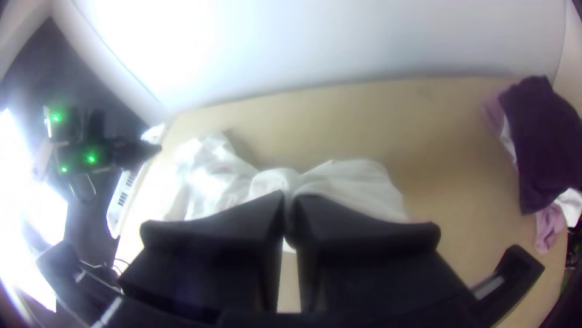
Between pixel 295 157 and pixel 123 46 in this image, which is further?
pixel 123 46

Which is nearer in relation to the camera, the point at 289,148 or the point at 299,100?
the point at 289,148

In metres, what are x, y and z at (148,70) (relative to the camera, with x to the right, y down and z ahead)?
(-0.711, -0.344, 0.817)

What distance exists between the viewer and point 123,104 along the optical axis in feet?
4.229

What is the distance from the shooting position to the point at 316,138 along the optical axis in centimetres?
41.6

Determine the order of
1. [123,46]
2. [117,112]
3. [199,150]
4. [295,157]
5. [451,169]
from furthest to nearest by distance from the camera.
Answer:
[117,112], [123,46], [199,150], [295,157], [451,169]

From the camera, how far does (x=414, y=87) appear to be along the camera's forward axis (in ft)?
1.238

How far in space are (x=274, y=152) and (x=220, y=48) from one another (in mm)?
418

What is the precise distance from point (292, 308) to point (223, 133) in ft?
1.548

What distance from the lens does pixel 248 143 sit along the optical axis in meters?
0.497

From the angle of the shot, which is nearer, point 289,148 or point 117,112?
point 289,148

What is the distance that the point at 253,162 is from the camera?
451mm

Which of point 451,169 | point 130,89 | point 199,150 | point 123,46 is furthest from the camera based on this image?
point 130,89

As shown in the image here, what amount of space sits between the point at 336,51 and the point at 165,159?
667 mm

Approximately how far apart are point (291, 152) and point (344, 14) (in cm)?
34.6

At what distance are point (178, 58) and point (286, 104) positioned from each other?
0.528 meters

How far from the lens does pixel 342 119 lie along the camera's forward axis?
0.416 metres

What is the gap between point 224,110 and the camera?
25.26 inches

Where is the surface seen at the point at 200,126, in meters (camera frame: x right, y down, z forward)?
(-0.307, -0.045, 0.659)

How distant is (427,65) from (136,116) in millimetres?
1928

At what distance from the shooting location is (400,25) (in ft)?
1.288

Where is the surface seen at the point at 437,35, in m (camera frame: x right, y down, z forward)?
(0.358, -0.255, 0.371)

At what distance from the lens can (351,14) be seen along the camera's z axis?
414mm
